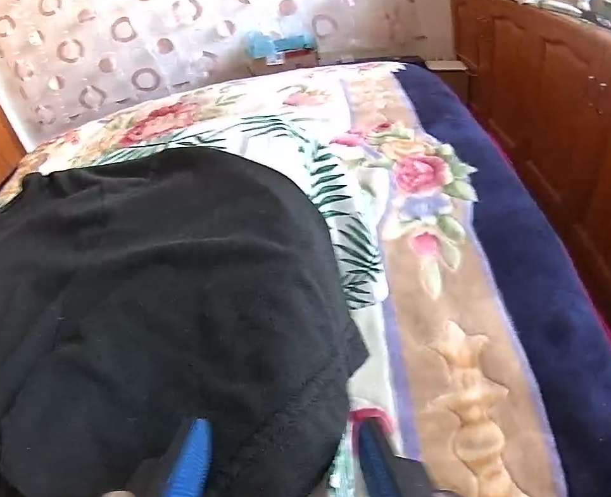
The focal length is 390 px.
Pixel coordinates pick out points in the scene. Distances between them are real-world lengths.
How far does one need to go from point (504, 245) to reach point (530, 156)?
3.599 ft

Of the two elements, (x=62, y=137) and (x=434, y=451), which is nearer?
(x=434, y=451)

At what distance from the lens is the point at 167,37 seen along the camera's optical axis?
1.69 m

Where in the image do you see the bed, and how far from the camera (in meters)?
(475, 339), 0.440 meters

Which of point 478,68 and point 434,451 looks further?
point 478,68

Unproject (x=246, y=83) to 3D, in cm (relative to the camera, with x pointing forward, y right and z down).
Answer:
(126.9, -18.8, -56.6)

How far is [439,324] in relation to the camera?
1.501 feet

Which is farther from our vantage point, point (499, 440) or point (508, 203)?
point (508, 203)

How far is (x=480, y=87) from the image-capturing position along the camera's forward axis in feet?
5.39

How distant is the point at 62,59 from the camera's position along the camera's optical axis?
64.58 inches

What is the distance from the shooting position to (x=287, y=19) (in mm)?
1698

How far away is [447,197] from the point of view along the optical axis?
64.9cm

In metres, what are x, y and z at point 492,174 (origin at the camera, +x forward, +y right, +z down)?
(0.701, 0.355, -0.156)

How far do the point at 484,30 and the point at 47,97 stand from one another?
2.17 m

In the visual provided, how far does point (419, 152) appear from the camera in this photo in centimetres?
76.8

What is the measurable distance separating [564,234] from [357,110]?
0.88m

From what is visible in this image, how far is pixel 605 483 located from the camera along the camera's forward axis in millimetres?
273

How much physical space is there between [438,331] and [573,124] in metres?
1.09
